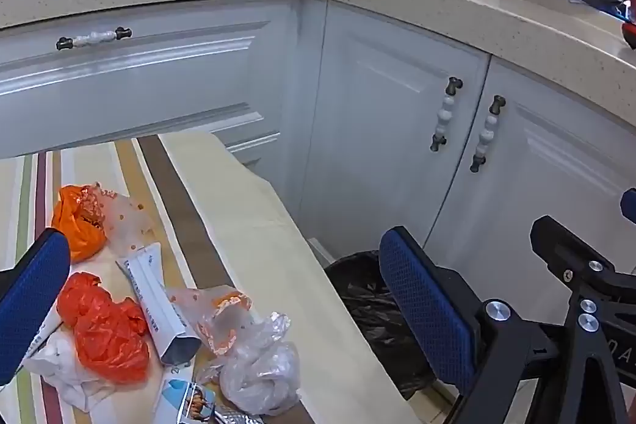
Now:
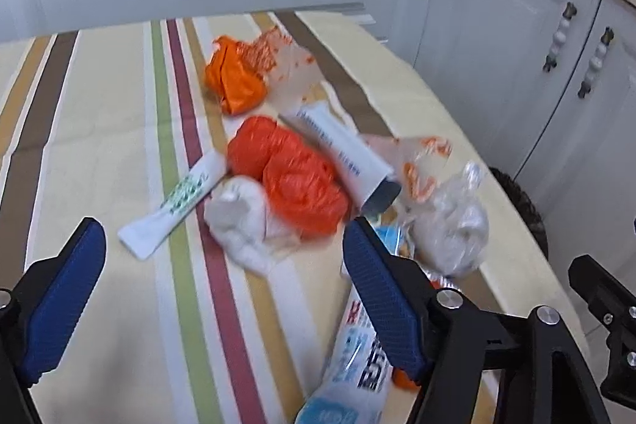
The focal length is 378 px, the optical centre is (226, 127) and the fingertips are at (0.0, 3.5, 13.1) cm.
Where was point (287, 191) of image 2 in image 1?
[89, 349]
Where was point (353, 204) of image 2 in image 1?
[157, 355]
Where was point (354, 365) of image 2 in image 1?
out of view
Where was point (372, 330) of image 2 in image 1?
out of view
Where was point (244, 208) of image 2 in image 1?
[55, 363]
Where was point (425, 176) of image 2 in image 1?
[225, 329]
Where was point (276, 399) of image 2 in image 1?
out of view
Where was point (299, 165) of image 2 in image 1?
[99, 326]
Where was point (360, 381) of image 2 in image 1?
out of view
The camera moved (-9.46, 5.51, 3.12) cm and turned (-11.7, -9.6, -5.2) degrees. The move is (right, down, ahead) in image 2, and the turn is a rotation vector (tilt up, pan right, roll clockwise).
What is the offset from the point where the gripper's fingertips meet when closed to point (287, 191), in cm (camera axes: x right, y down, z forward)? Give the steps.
Match in image 1: (89, 349)
Lens distortion: too large to triangulate
Estimated depth: about 20.5 cm
Right of the camera = (x - centre x) * depth / focal length = (287 - 226) * 20.5 / 378 = 3.3 cm
Down from the camera = (y - centre y) * depth / focal length = (191 - 127) * 20.5 / 378 = 3.5 cm
Offset = (right, down, depth) - fingertips = (3.3, 3.5, 20.5) - (0.0, 3.5, 13.1) = (3.3, 0.0, 7.4) cm
If I closed now, would that point be between the fingertips? no
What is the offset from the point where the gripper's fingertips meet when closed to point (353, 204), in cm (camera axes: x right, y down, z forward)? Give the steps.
Match in image 1: (157, 355)
Lens distortion: too large to triangulate
Estimated depth: about 21.7 cm
Right of the camera: about 7.7 cm
Down from the camera: about 4.6 cm
Offset = (right, down, depth) - fingertips = (7.7, 4.6, 21.7) - (0.0, 3.5, 13.1) = (7.7, 1.1, 8.6) cm
If I closed now, would that point be between the fingertips? no
